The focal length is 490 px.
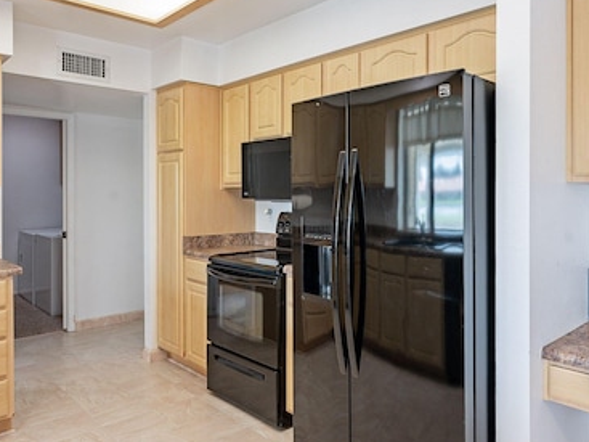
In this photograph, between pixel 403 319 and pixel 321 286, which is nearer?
pixel 403 319

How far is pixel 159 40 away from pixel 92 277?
2757 mm

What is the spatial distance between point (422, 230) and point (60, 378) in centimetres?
338

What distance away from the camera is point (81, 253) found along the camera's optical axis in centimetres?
539

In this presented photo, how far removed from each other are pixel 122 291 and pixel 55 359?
1.31 meters

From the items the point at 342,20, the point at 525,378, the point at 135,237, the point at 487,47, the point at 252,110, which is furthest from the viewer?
the point at 135,237

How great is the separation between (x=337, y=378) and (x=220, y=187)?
7.71 ft

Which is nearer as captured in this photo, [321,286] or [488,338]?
[488,338]

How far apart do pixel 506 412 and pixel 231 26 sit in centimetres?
308

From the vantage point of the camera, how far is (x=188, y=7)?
3.18 metres

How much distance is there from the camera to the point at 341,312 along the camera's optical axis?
218 cm

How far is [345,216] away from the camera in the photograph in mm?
2094

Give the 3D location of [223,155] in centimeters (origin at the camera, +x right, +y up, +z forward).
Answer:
(-58, 57, 418)

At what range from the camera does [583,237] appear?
2162 mm

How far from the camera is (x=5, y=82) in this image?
3905mm

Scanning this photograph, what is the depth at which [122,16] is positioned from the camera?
3.36 meters

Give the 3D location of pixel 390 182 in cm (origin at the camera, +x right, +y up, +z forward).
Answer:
(40, 16, 195)

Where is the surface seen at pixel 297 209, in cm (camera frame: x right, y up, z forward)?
(2, 6, 245)

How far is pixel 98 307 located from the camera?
5.59 metres

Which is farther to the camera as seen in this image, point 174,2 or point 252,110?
point 252,110

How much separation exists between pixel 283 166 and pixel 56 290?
3779 millimetres

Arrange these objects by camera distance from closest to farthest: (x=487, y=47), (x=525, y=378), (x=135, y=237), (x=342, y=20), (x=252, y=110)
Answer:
(x=525, y=378) → (x=487, y=47) → (x=342, y=20) → (x=252, y=110) → (x=135, y=237)

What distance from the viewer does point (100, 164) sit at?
216 inches
